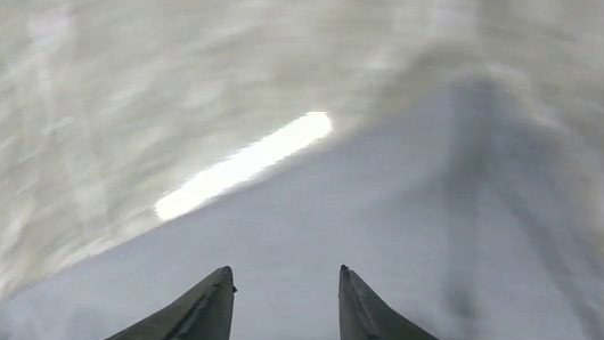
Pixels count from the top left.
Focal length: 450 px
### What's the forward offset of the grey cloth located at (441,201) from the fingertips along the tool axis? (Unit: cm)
Roughly 6.1 cm.

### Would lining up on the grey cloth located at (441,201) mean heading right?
Yes

